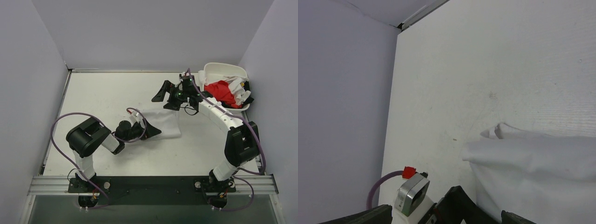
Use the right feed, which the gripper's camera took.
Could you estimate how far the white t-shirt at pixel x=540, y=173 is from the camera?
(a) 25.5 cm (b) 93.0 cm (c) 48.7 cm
a

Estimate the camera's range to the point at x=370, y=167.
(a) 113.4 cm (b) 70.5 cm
b

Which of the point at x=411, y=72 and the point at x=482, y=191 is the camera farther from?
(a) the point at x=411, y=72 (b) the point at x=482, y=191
a

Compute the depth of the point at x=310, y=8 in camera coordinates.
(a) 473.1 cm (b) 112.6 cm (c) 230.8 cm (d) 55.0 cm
d

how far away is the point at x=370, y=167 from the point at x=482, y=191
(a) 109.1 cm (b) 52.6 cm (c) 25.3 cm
b

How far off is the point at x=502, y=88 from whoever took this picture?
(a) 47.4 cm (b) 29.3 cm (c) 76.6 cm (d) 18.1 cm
b

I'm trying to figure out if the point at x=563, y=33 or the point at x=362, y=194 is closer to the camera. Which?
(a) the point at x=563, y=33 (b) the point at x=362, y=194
a

